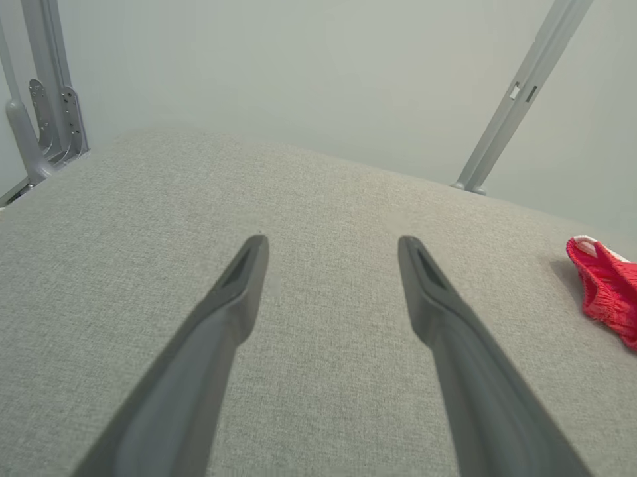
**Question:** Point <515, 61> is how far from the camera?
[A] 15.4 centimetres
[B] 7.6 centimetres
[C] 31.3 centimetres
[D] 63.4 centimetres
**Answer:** [D] 63.4 centimetres

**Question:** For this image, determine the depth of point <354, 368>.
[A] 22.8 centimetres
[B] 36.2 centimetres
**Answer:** [A] 22.8 centimetres

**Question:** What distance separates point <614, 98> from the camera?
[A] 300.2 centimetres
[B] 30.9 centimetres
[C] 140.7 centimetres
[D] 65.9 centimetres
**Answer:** [D] 65.9 centimetres

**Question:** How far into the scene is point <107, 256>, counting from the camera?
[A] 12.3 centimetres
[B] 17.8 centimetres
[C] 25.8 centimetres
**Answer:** [C] 25.8 centimetres

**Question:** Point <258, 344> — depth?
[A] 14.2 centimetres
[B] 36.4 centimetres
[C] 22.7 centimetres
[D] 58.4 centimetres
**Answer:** [C] 22.7 centimetres

